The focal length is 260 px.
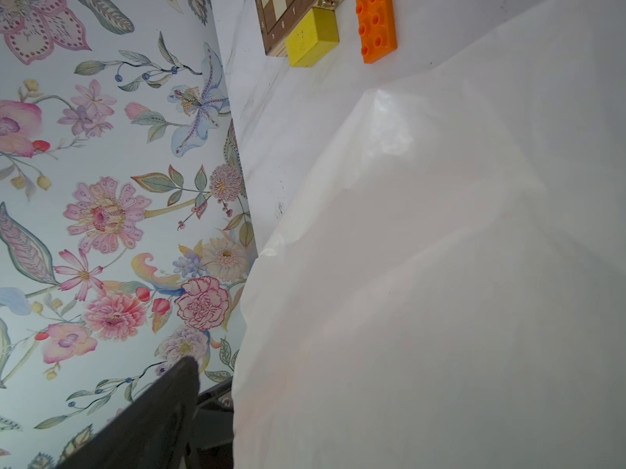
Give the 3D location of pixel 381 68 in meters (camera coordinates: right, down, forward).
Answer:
(0.065, -0.147, 0.241)

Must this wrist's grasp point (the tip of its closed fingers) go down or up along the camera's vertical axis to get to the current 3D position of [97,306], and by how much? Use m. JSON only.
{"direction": "down", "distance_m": 0.101}

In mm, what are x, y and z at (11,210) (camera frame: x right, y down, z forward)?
(-540, -40, 470)

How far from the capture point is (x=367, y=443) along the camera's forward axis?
157 millimetres

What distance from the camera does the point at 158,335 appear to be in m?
0.68

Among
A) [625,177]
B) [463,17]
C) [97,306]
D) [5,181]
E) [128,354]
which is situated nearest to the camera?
[625,177]

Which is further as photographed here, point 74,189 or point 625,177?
point 74,189

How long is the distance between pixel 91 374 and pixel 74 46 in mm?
635

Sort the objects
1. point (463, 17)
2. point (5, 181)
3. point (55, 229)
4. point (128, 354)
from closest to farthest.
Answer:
1. point (463, 17)
2. point (5, 181)
3. point (55, 229)
4. point (128, 354)

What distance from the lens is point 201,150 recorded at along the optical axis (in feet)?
2.06

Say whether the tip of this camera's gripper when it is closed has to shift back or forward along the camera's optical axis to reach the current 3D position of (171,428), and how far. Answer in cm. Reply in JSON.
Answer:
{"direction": "back", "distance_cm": 1.7}

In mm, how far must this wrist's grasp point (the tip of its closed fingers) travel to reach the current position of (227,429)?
116

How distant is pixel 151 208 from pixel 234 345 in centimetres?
44.8

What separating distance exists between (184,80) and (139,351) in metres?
0.61

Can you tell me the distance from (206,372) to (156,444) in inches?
32.26

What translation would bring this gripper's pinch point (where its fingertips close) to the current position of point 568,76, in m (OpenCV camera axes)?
(0.147, -0.131, 0.049)

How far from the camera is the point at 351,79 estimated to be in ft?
0.90

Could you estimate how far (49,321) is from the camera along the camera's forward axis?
0.54m

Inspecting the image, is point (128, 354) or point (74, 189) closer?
point (74, 189)

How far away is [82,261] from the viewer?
54.8 centimetres

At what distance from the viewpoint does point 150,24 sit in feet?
1.68

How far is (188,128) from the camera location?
600 mm

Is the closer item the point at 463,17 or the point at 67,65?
the point at 463,17

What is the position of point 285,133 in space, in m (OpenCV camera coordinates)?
(-0.044, -0.154, 0.416)

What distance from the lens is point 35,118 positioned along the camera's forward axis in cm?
45.8

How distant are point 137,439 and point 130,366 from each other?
2.486 ft

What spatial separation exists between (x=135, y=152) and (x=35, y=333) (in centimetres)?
39.1
